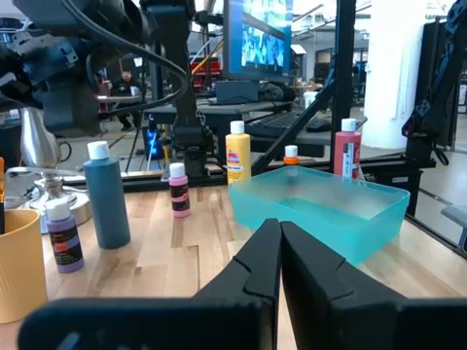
### In the camera's view, should the gripper head right or left to get from the teal bottle at (102, 168) to the yellow cup?
left

### With pixel rows counted downward from the top edge, which has the larger row number, the yellow cup or the teal bottle at (102, 168)?
the yellow cup

### If this photo were flipped left to right, which half would the yellow cup appear in, right or left?
right

### Turning the picture 90 degrees clockwise into portrait, which half would hold the teal bottle at (102, 168), the bottom or top?
top

